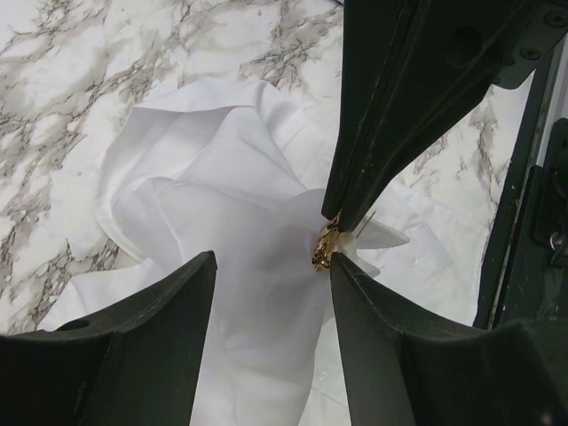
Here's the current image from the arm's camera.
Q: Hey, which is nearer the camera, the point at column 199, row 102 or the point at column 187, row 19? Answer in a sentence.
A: Of the point at column 199, row 102 and the point at column 187, row 19, the one in front from the camera's view is the point at column 199, row 102.
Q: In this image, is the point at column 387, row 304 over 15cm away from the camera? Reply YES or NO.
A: NO
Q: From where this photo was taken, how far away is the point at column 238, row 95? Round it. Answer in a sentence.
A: The camera sees the point at column 238, row 95 at a depth of 36cm.
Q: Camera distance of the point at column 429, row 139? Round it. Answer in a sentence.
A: The image puts the point at column 429, row 139 at a depth of 14cm.
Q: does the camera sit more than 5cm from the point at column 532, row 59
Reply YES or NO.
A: YES
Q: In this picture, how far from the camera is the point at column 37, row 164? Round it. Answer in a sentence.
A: The z-distance from the camera to the point at column 37, row 164 is 36cm.
